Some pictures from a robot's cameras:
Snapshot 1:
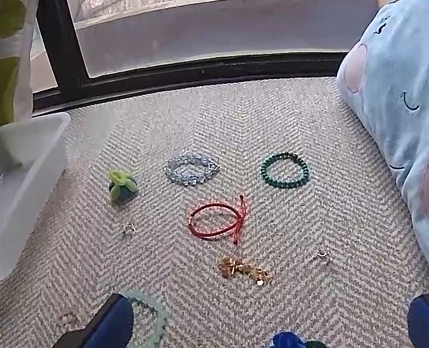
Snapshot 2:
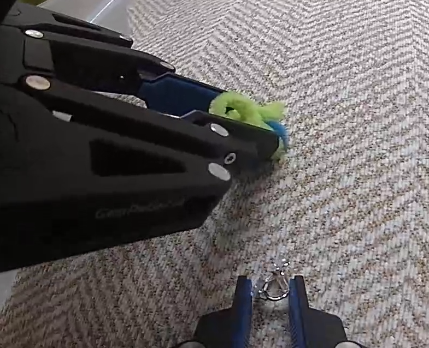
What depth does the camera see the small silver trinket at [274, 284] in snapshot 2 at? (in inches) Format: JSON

{"result_in": 5}

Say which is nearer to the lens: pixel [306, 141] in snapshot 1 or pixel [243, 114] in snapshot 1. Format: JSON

{"result": "pixel [306, 141] in snapshot 1"}

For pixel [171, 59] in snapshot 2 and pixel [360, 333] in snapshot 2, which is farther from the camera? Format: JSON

{"result": "pixel [171, 59] in snapshot 2"}

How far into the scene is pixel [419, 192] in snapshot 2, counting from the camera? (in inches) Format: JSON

{"result_in": 5}

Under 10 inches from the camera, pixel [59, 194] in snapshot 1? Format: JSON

{"result": false}

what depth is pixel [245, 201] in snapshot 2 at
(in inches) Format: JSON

{"result_in": 6}

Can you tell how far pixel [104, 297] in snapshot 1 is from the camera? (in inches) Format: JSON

{"result_in": 12}

